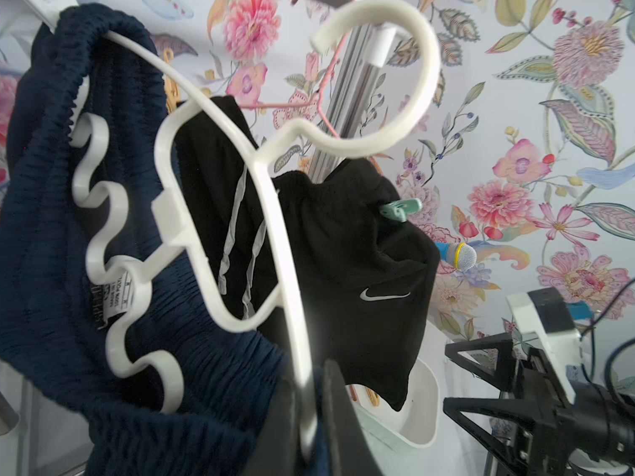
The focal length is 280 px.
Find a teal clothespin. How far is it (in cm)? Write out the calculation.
Location: (398, 209)
Edges: (380, 214), (421, 208)
Apparent span = sqrt((421 - 380)**2 + (214 - 208)**2) = 41 px
Physical span ~ 4.3 cm
Depth = focal length * physical span / apparent span = 280 * 4.3 / 41 = 29.4 cm
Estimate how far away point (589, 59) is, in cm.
50.1
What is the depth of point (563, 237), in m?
0.589
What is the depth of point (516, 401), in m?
0.260
